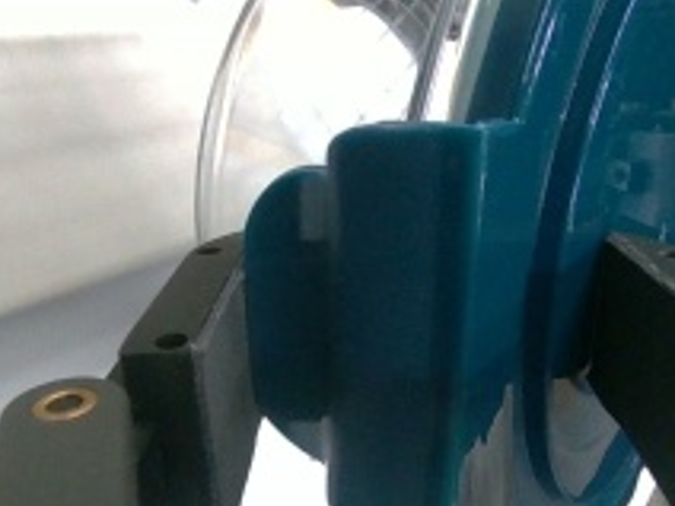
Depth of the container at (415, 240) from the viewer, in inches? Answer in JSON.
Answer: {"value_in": 3.3}
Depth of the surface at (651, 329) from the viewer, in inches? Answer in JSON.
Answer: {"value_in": 3.7}
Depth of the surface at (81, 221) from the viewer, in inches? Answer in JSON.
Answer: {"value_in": 12.5}
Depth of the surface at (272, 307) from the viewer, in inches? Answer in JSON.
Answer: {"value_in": 3.9}
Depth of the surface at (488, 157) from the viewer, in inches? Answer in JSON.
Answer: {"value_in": 3.2}
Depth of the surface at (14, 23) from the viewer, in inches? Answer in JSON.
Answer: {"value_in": 14.3}
